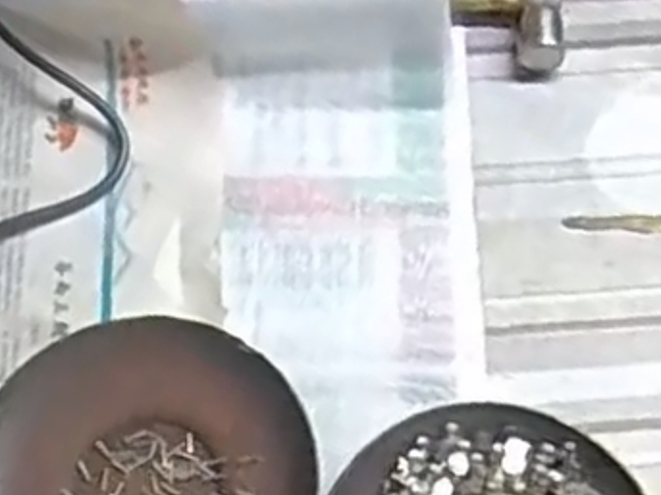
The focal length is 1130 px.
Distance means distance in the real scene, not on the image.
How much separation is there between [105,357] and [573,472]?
169 mm

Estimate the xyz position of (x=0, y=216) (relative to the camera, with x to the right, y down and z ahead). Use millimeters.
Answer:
(-130, -12, 445)

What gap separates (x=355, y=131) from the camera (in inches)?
18.31

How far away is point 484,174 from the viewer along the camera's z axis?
45.5cm

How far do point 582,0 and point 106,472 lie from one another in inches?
11.29

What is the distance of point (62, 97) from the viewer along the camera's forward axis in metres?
0.47

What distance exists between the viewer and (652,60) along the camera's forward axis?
483 mm

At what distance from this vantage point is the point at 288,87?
476mm

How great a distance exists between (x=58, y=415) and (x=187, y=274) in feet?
0.24

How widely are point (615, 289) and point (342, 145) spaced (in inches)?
4.84

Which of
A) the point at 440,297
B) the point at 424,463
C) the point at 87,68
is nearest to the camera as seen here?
the point at 424,463

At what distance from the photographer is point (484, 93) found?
1.555ft

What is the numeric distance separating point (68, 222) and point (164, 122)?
0.06m

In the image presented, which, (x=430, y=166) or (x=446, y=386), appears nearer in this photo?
(x=446, y=386)

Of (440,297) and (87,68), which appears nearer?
(440,297)

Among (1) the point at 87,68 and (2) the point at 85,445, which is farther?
(1) the point at 87,68

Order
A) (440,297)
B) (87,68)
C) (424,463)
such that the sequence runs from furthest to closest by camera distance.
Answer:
(87,68) → (440,297) → (424,463)

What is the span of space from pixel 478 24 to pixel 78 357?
222 mm

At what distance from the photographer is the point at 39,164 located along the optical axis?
455 millimetres

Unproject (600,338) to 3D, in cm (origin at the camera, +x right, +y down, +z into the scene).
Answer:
(10.2, 3.4, 42.5)

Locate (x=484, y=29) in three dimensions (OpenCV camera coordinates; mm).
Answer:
(66, -93, 486)

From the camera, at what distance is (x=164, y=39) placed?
46.5 cm

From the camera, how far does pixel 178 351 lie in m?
0.41
